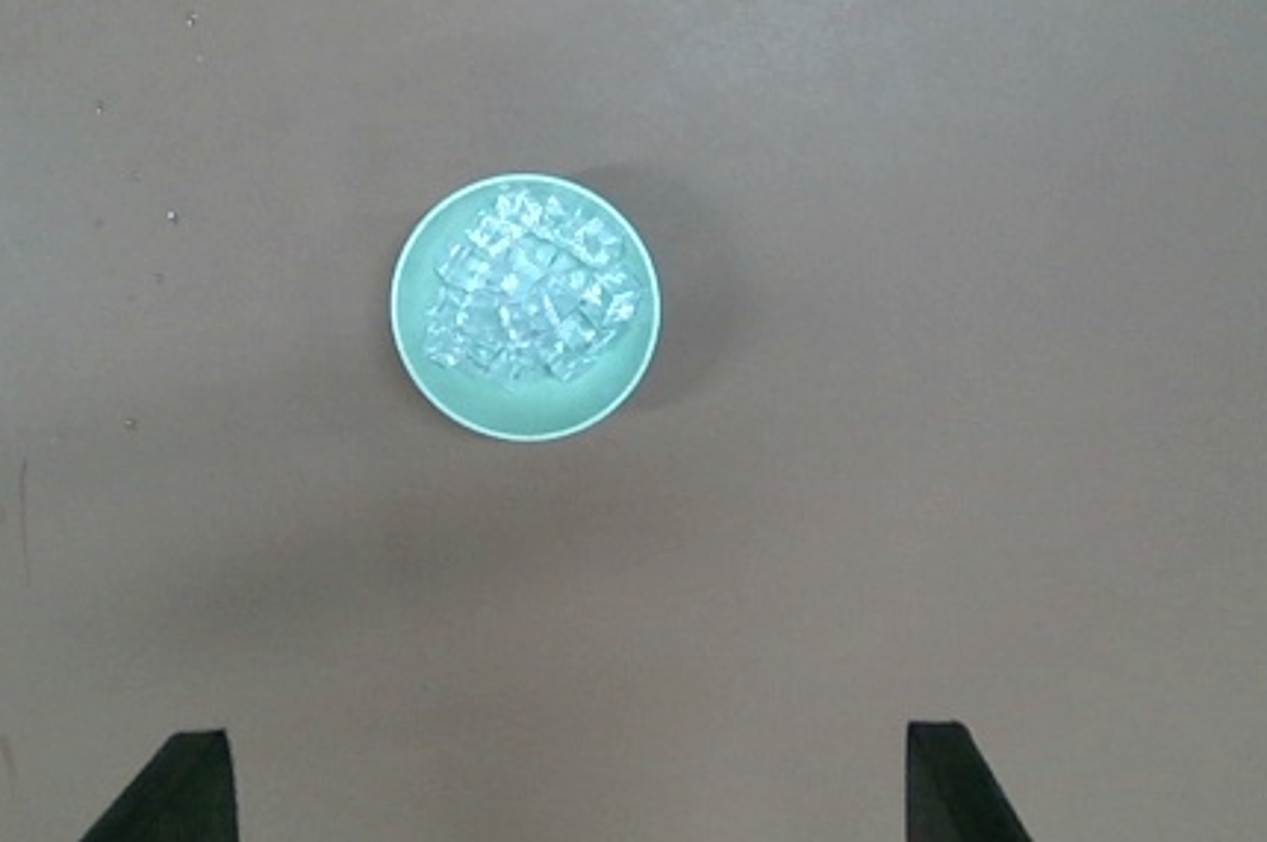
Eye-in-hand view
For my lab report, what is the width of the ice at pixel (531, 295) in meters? around 0.102 m
